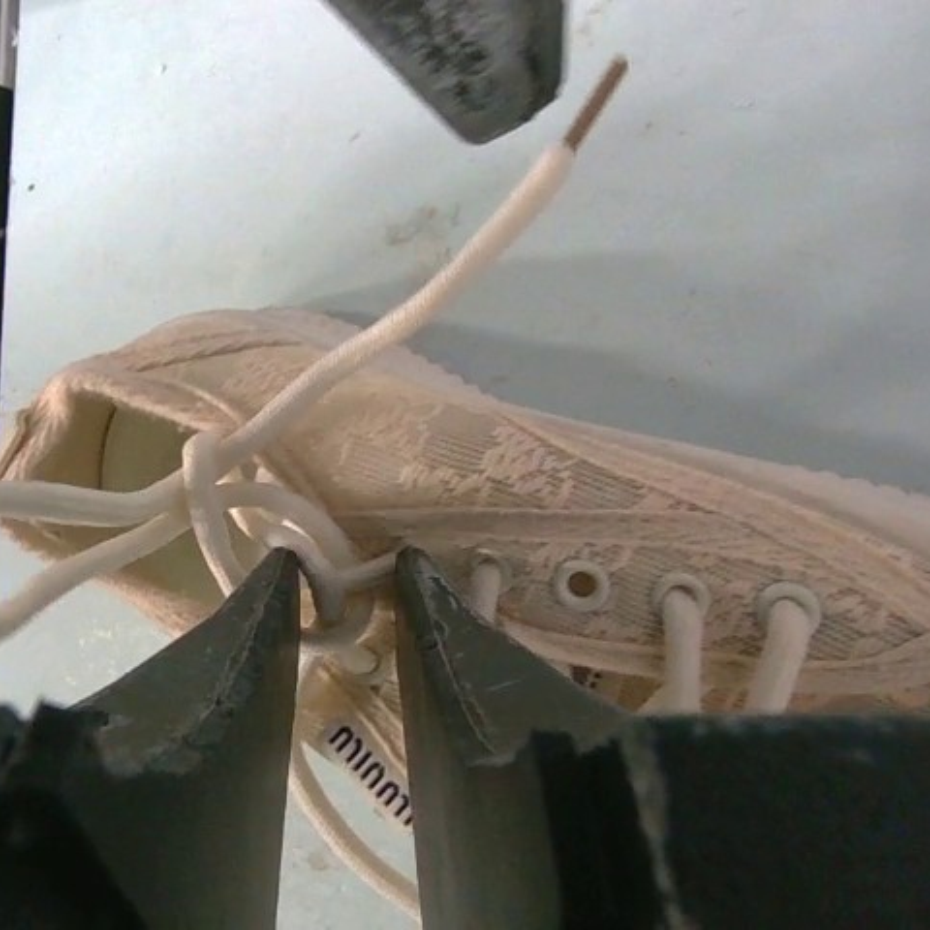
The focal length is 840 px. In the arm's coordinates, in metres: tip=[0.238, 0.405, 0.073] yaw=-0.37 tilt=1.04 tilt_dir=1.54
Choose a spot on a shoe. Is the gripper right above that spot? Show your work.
Shoe: pixel (723, 582)
Where the gripper would land: (342, 566)
Error right in the picture ≈ 0.061 m
Error up in the picture ≈ -0.002 m
Picture right, in the arm's axes = (cos(yaw), sin(yaw)) = (cos(-0.37), sin(-0.37)) = (0.932, -0.362)
Picture up, in the arm's axes = (-sin(yaw), cos(yaw)) = (0.362, 0.932)
Move = error right × picture right + error up × picture up = 0.061 × (0.932, -0.362) + (-0.002) × (0.362, 0.932) = (0.056, -0.024) m
Target = tip + move = (0.238, 0.405) + (0.056, -0.024) = (0.294, 0.381) m
Distance to move = √(0.056² + (-0.024)²) = 0.061 m
Lined up (within 0.02 m)? 0.061 ≥ 0.02, so no
